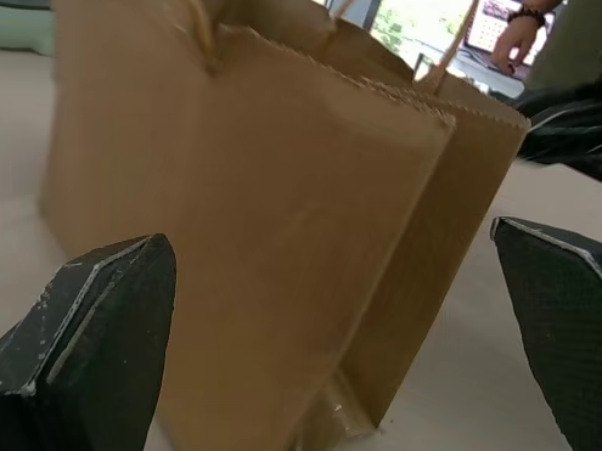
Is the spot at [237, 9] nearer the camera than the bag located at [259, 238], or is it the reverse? the bag located at [259, 238]
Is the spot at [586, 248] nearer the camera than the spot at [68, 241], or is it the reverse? the spot at [586, 248]
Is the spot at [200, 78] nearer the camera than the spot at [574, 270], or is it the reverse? the spot at [574, 270]
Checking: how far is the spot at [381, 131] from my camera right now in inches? 4.5 inches
